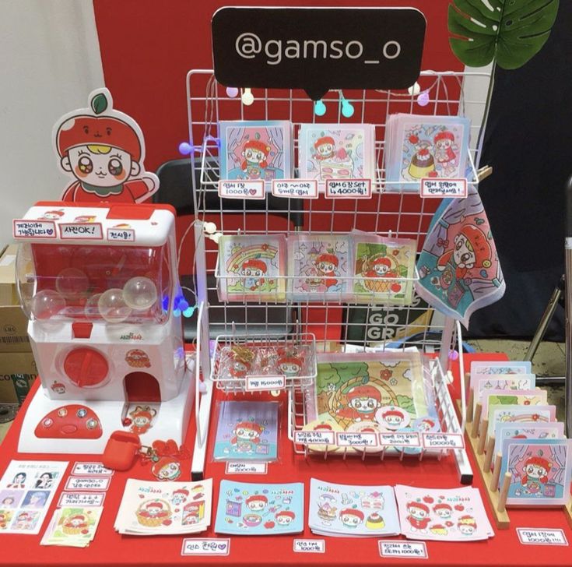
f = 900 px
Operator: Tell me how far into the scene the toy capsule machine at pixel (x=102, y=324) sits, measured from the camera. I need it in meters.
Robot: About 1.275 m from the camera.
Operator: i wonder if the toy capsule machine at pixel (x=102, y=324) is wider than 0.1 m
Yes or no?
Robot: yes
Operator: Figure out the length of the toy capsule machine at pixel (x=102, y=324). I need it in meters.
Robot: I'd guess 0.350 m.
